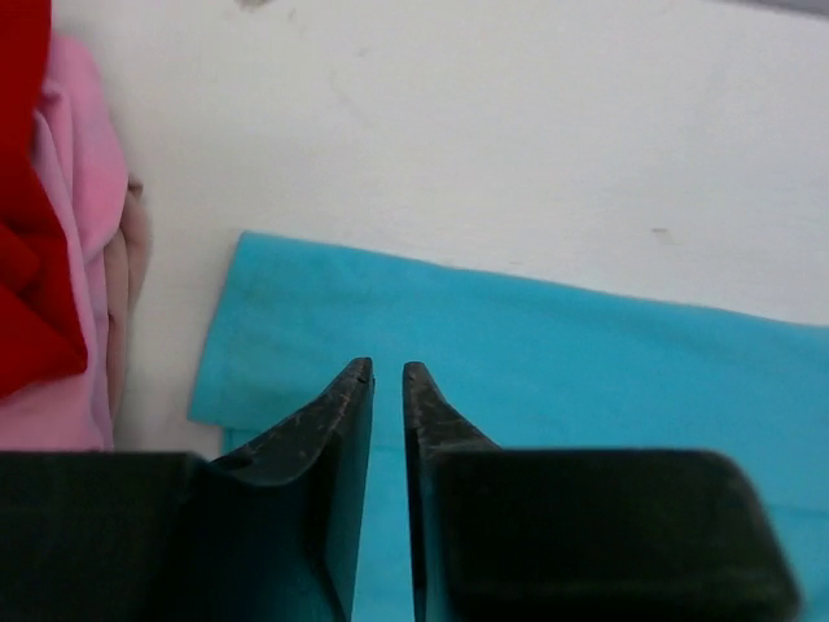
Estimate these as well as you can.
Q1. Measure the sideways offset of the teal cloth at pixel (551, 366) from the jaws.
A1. right by 80mm

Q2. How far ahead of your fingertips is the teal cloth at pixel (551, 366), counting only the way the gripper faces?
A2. ~65mm

